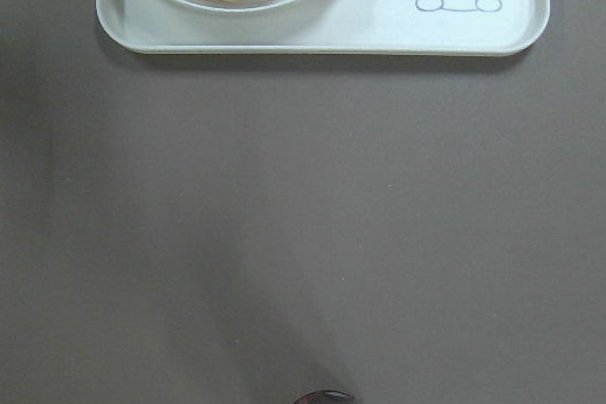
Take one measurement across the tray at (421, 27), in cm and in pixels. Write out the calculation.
Physical size ≈ 30.0 cm
Opposite edges: (103, 27), (544, 27)
Apparent size = 544 - 103 = 441 px
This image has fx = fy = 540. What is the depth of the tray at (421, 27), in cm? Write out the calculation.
Depth = focal length · physical size / apparent size = 540 · 30.0 / 441 = 36.7 cm
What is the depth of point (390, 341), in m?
0.358
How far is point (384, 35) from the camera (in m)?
0.372
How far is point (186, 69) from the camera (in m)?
0.370
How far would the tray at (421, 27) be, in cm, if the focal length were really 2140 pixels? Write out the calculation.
Depth = focal length · physical size / apparent size = 2140 · 30.0 / 441 = 145.6 cm
